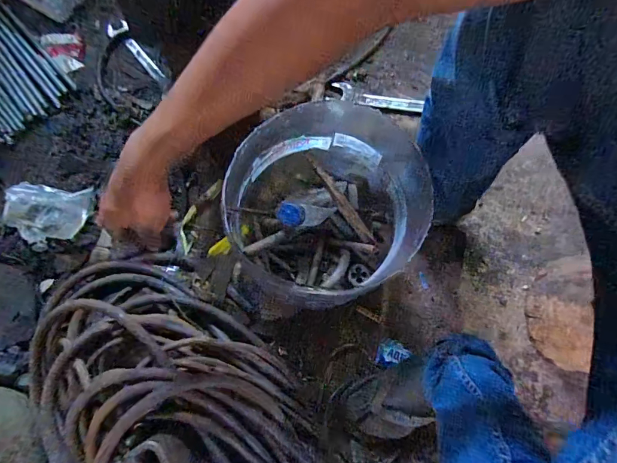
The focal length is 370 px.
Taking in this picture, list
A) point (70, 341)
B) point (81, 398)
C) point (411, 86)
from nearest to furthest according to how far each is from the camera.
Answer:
point (81, 398) < point (70, 341) < point (411, 86)

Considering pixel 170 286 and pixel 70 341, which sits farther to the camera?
pixel 170 286

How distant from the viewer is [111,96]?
761 mm

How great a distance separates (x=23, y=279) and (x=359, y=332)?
619mm

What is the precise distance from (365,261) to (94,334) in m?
0.423

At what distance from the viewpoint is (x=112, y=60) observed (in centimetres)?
78.4

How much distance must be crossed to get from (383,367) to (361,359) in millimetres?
39

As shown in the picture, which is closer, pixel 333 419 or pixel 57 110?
pixel 333 419

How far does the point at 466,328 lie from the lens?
665mm

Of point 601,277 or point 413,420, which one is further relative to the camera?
point 413,420

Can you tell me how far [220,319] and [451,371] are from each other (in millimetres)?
363

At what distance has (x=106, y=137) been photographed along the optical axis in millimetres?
747

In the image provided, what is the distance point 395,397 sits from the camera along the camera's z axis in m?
0.609

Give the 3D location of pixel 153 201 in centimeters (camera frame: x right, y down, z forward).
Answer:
(-14.3, -2.8, 34.6)

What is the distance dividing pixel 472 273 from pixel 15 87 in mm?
969

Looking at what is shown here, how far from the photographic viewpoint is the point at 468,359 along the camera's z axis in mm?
512

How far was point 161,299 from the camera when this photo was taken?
2.008 feet

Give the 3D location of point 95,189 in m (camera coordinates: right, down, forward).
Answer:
(-0.406, -0.079, 0.715)

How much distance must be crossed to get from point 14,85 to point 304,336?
76.4cm

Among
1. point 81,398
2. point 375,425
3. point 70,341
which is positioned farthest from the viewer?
point 375,425

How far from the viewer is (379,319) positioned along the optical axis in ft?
2.221

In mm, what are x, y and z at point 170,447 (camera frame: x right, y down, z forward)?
(-172, 269, 467)

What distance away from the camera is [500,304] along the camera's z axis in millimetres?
680
